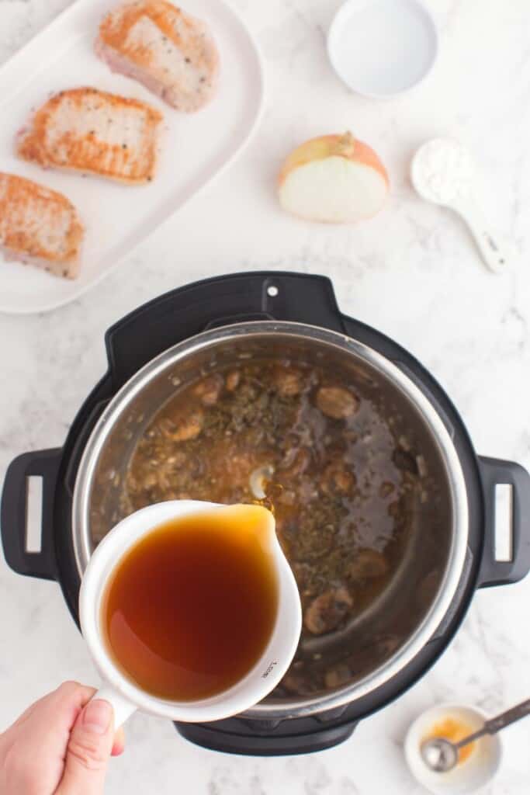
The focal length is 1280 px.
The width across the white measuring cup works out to 12.1 cm.
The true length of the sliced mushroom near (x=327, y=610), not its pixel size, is 3.8 cm.
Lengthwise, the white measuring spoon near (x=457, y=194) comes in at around 10.4 cm.
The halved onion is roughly 7.5 cm across.
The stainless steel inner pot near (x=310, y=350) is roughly 24.1 cm across.
